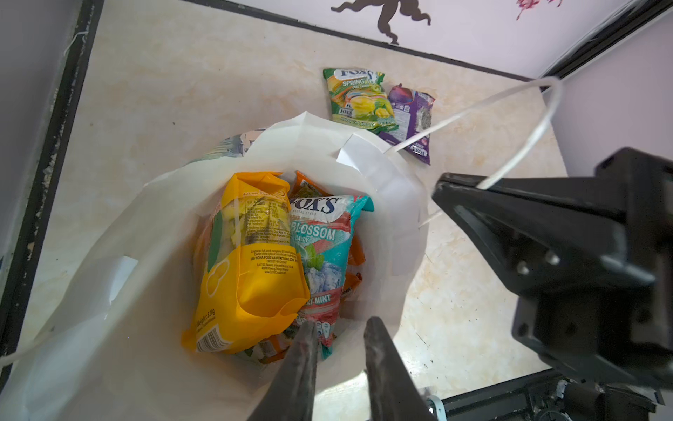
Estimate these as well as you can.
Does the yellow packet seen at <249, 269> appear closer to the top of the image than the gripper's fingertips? Yes.
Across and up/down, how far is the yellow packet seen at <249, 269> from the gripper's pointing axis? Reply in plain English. Aligning the claw with the yellow packet seen at <249, 269> in the end effector's frame takes 73 millimetres to the left and 48 millimetres down.
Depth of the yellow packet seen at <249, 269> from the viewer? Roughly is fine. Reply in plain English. The yellow packet seen at <249, 269> sits about 194 millimetres away.
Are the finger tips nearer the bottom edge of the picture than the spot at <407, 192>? Yes.
